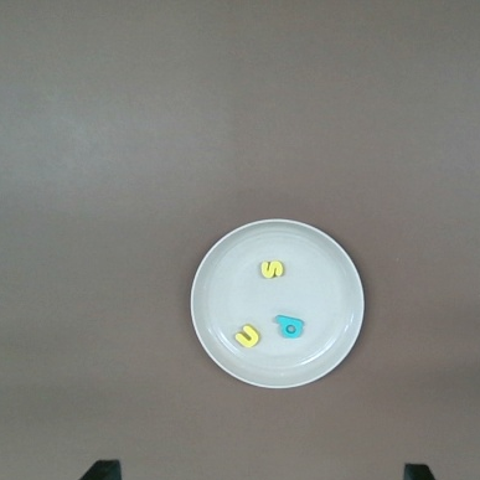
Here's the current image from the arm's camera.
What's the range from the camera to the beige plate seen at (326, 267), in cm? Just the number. 55.4
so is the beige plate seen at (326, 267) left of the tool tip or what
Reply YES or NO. NO.
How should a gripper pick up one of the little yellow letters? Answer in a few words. Pinch it gently by its sides
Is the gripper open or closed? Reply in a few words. It is open
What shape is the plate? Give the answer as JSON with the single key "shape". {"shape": "round"}
